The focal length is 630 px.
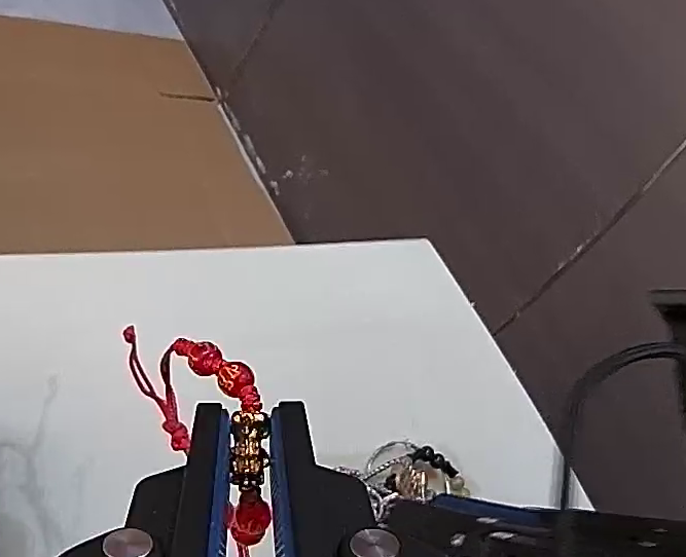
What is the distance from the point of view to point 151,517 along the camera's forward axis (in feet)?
0.279

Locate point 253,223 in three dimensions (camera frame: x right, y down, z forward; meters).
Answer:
(-0.154, -0.095, 1.085)

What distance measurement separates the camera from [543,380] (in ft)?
2.525

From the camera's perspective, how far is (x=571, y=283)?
74.3 centimetres

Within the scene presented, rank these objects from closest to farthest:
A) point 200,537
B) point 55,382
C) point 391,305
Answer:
point 200,537 → point 55,382 → point 391,305

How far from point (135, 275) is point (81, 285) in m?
0.030

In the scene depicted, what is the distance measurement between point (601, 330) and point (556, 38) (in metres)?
0.362

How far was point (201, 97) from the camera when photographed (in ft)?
4.140

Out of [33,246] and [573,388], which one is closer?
[573,388]

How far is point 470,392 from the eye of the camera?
1.236 ft

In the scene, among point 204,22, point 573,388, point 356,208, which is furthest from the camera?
point 204,22

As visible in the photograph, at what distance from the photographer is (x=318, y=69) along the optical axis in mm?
1059

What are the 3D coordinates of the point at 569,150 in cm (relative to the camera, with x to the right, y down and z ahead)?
(28.2, -15.3, 73.6)

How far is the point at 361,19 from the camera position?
0.977 m

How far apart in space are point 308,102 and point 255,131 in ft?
0.519

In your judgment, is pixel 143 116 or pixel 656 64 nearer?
pixel 656 64

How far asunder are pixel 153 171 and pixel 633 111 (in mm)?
761

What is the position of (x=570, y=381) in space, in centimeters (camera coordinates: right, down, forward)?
(28.3, 12.7, 74.2)

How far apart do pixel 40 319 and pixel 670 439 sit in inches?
26.24

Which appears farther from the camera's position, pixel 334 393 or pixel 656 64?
pixel 656 64

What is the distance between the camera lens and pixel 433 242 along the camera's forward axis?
89.7 cm

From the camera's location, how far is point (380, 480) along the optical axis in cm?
29.5

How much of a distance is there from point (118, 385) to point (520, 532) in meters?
0.171
